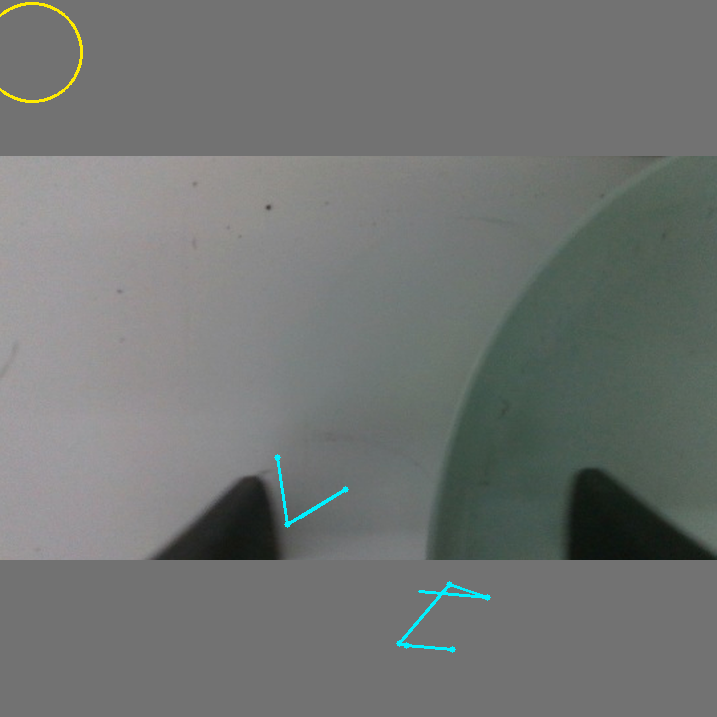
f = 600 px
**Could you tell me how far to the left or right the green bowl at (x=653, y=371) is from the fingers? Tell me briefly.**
5.4 centimeters to the right, more or less.

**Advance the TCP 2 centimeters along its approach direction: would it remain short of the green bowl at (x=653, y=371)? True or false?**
True.

